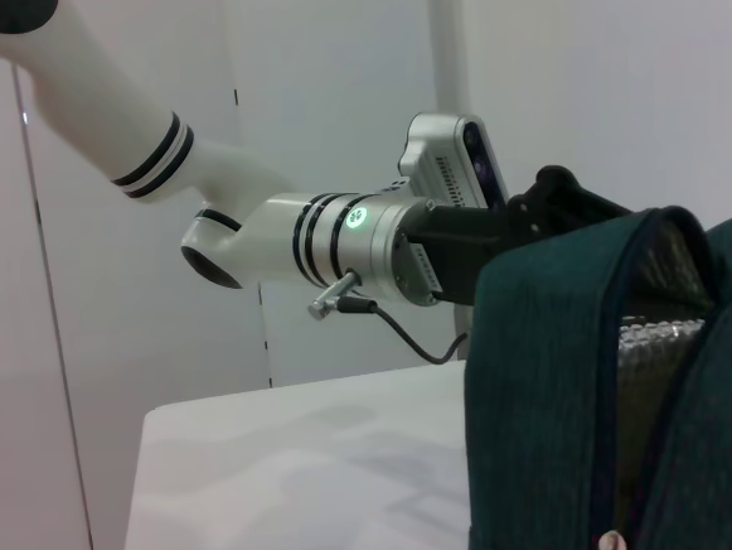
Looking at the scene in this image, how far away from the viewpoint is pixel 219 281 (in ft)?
1.667

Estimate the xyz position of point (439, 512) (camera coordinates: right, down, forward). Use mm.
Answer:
(46, 150, 483)

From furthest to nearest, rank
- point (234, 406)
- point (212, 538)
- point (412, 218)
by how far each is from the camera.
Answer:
point (234, 406), point (212, 538), point (412, 218)

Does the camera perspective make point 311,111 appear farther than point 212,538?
Yes

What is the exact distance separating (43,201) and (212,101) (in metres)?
0.369

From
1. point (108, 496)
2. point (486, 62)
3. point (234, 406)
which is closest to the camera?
point (234, 406)

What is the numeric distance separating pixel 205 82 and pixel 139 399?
640 mm

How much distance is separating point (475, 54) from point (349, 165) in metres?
0.318

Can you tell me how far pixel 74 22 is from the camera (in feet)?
1.398

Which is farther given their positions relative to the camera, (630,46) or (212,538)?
(630,46)

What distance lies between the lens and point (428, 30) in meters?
1.392

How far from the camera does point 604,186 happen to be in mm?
924

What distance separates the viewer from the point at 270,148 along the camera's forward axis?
1.433 metres

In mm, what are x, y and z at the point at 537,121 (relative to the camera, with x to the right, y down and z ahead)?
(240, -214, 1070)

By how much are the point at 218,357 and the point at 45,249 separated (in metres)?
0.390

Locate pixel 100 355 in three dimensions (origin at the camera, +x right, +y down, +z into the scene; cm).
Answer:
(-52.4, 15.8, 151.3)

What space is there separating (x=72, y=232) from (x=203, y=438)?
3.151ft

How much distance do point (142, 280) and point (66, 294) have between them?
144mm

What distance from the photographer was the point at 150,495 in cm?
53.6

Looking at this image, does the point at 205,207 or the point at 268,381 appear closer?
the point at 205,207

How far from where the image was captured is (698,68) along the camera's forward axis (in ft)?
2.417

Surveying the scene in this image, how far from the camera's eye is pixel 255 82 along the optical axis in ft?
4.637

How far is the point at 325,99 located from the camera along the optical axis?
1.414 m
